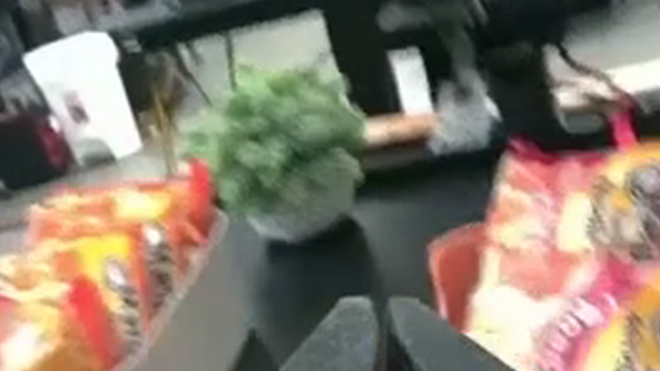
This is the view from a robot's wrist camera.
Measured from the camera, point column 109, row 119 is 405 centimeters away.
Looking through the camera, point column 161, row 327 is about 43 centimeters away.
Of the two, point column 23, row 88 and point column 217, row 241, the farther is point column 23, row 88.
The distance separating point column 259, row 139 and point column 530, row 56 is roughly 24 centimeters.
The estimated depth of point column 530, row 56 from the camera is 69 centimeters.
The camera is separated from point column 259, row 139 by 61 centimeters.
